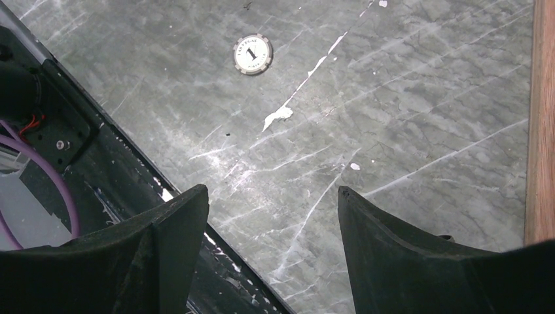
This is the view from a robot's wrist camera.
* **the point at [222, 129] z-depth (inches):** 10.9
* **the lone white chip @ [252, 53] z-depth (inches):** 10.5
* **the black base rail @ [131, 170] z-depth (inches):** 11.8
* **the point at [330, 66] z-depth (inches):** 10.0
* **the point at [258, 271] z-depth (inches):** 10.4
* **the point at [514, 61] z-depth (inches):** 8.6
